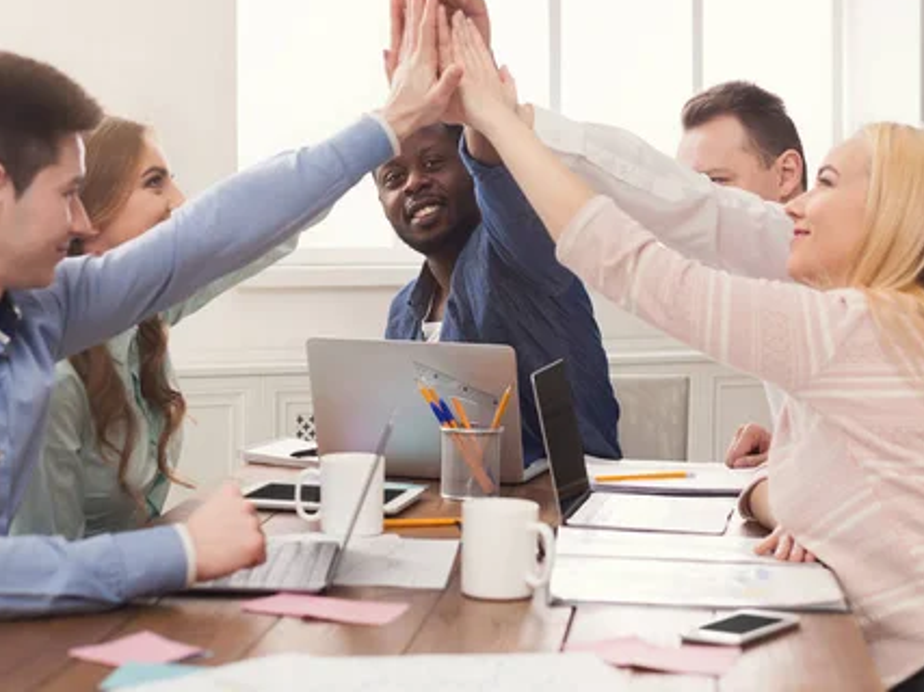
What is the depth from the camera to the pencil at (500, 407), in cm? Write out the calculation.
Edges: (509, 385), (494, 428)
Actual span across the view: about 6.7 cm
Span in the image = sqrt((509 - 494)^2 + (428 - 385)^2) = 46 px
Focal length: about 1400 px
Distance from the camera = focal length * actual span / span in the image = 1400 * 6.7 / 46 = 203.9 cm
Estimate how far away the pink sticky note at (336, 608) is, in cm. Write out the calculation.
Edges: (245, 602), (400, 615)
Actual span across the view: about 15.6 cm
Span in the image = sqrt((400 - 245)^2 + (615 - 602)^2) = 156 px
Distance from the camera = focal length * actual span / span in the image = 1400 * 15.6 / 156 = 140.0 cm
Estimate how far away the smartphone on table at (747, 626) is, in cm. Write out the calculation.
Edges: (689, 643), (792, 615)
Actual span across the view: about 10.1 cm
Span in the image = sqrt((792 - 689)^2 + (643 - 615)^2) = 107 px
Distance from the camera = focal length * actual span / span in the image = 1400 * 10.1 / 107 = 132.1 cm
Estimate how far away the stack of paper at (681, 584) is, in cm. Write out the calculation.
Edges: (549, 578), (841, 589)
Actual span across the view: about 31.8 cm
Span in the image = sqrt((841 - 549)^2 + (589 - 578)^2) = 292 px
Distance from the camera = focal length * actual span / span in the image = 1400 * 31.8 / 292 = 152.5 cm
